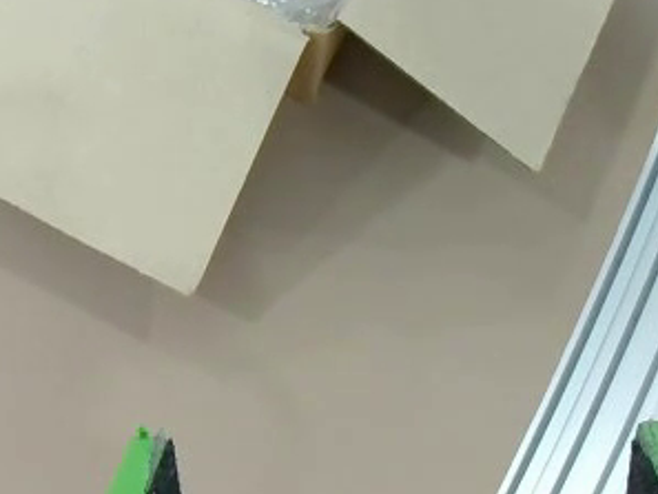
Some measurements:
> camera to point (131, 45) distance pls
Point (131, 45) appears at a camera distance of 31.8 centimetres.
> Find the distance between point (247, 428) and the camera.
The distance from the camera to point (247, 428) comes out to 38.3 centimetres.
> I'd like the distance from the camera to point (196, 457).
Looking through the camera, point (196, 457) is about 37.9 centimetres away.
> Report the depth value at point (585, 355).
Measured from the camera, point (585, 355) is 56.0 centimetres away.
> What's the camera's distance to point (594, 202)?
Relative to the camera, point (594, 202) sits at a depth of 41.0 centimetres.
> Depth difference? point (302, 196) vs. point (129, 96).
With point (129, 96) set to zero depth, point (302, 196) sits at 7.3 centimetres.
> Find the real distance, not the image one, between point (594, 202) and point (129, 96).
The real-world distance between point (594, 202) and point (129, 96) is approximately 24.3 centimetres.
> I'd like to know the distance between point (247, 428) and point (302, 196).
The estimated distance from point (302, 196) to point (247, 428) is 11.8 centimetres.
